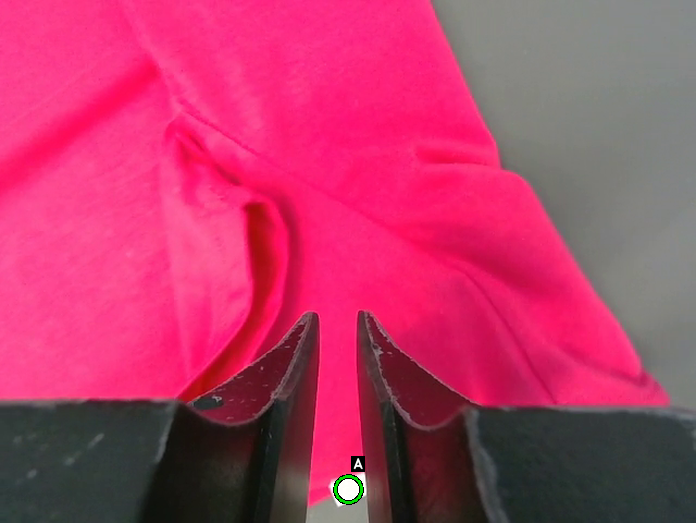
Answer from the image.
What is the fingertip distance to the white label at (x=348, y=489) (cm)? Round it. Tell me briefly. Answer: The white label at (x=348, y=489) sits 9 cm from the gripper's fingertips.
